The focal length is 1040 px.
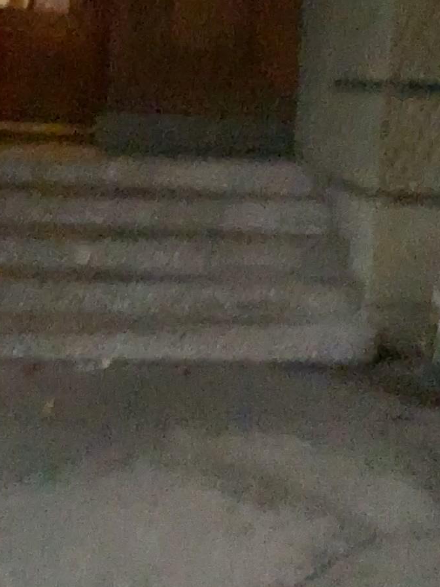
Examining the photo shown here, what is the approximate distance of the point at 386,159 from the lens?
190 inches

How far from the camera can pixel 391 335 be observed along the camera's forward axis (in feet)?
16.0

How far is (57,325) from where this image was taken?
4549mm

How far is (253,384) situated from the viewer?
417 centimetres

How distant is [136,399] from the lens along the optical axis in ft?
12.7

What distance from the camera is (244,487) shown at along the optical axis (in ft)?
10.3

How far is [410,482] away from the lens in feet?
10.7

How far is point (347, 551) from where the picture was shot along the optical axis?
277cm
